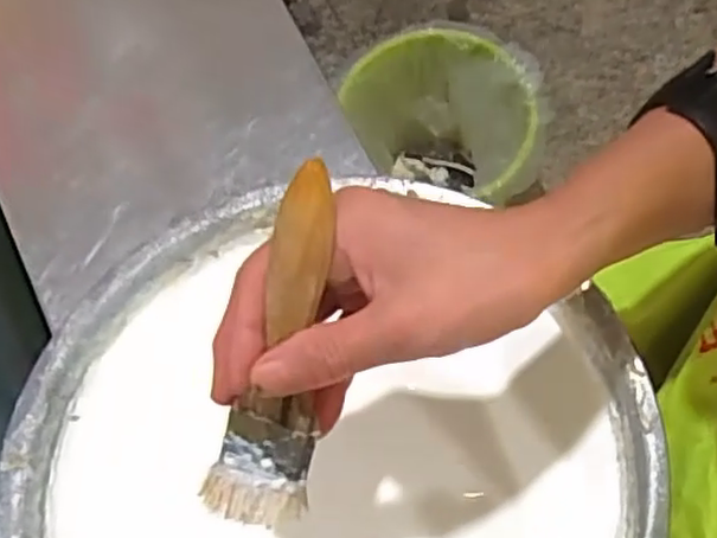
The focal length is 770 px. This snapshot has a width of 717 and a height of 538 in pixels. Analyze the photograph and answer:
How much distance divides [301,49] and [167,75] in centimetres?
9.6

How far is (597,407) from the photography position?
39.5 cm

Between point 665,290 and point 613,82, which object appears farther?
point 613,82

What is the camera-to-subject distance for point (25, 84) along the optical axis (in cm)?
58.8

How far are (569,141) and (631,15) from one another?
263 millimetres

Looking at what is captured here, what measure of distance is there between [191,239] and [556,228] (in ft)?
0.783

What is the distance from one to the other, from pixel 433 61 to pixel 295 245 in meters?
0.864

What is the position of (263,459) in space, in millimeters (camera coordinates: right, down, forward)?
(-36, 74, 300)

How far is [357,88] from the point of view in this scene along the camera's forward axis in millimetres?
1090

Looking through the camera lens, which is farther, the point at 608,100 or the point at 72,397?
the point at 608,100

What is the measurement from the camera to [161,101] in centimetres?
58.5

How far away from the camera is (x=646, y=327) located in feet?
1.485

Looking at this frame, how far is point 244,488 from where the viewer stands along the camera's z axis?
303 mm

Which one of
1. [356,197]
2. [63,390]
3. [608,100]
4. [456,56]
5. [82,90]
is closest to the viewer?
[356,197]

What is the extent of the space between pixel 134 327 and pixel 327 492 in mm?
142

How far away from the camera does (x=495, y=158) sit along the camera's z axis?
114.4 centimetres

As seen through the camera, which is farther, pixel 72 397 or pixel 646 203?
pixel 72 397

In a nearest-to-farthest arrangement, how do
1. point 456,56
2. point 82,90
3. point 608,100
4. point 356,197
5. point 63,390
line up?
point 356,197
point 63,390
point 82,90
point 456,56
point 608,100

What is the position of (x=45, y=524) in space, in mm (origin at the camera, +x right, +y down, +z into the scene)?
(-161, 135, 417)

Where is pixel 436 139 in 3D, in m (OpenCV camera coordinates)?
(0.128, -0.200, 1.238)

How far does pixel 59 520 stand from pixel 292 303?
229mm

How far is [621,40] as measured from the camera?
1341 millimetres

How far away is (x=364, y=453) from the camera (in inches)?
16.13
